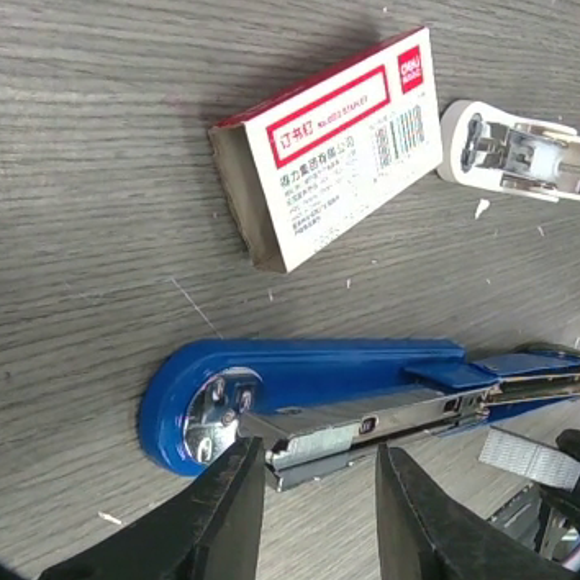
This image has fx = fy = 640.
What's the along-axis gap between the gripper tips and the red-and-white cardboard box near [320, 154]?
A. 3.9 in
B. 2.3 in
B

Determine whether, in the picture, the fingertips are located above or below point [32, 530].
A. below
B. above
B

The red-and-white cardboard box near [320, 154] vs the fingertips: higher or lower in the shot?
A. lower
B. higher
B

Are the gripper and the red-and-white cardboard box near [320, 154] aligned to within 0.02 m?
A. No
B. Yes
A

